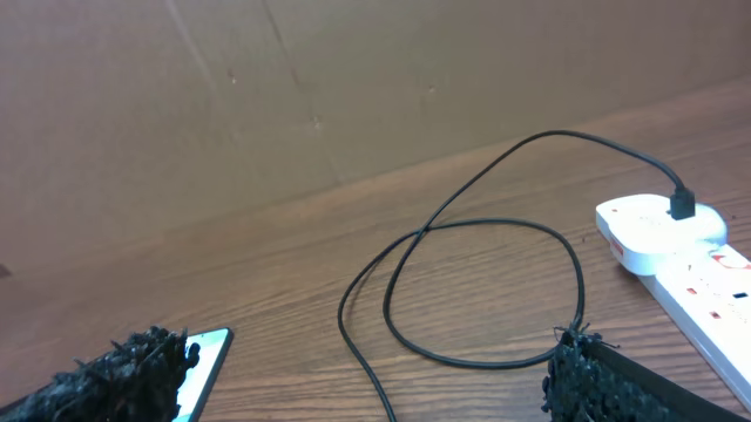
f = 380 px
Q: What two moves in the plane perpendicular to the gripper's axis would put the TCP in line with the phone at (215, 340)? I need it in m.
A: 0.18 m left and 0.24 m down
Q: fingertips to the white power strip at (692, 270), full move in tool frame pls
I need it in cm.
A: 24 cm right, 9 cm down and 17 cm forward
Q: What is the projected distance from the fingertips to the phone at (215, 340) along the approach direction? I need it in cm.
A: 25 cm
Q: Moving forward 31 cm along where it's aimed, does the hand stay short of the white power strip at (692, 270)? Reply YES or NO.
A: NO
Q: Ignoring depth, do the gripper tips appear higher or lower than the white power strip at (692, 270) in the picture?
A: lower
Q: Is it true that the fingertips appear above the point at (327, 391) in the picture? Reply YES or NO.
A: YES
